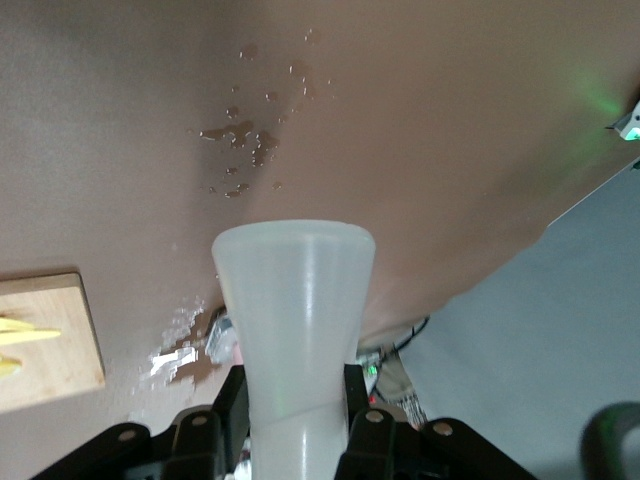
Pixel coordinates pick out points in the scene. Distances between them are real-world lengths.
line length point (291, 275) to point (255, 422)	6 centimeters
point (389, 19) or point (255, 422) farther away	point (389, 19)
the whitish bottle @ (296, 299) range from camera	14 centimeters
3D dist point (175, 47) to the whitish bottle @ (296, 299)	18 centimeters
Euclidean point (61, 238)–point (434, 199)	42 centimeters
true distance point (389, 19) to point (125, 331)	49 centimeters
